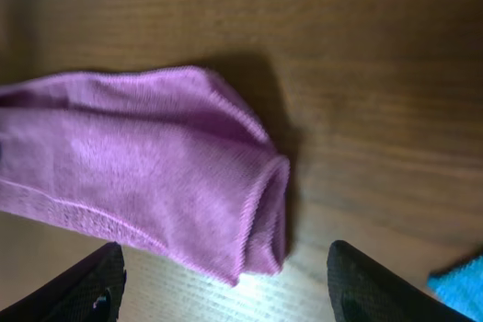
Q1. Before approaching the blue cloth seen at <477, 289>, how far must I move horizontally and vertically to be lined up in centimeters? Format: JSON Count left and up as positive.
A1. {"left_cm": -11.2, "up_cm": -3.6}

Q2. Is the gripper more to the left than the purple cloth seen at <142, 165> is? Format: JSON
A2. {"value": false}

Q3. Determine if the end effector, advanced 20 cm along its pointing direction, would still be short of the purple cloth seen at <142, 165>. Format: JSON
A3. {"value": false}

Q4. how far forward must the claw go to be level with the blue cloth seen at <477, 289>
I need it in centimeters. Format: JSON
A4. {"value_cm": 2.3}

